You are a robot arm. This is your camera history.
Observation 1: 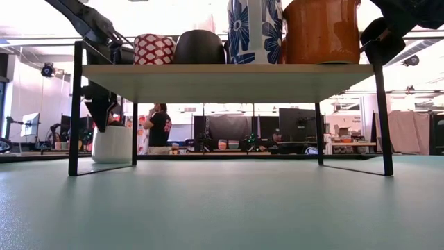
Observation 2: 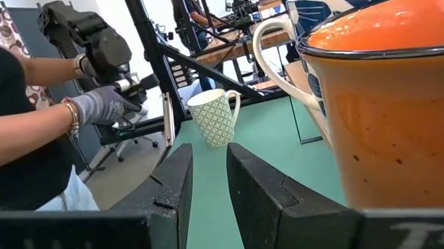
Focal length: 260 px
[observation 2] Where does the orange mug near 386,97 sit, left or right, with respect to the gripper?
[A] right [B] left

A

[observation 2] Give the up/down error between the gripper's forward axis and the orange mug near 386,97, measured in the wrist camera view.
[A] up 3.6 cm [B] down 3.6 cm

A

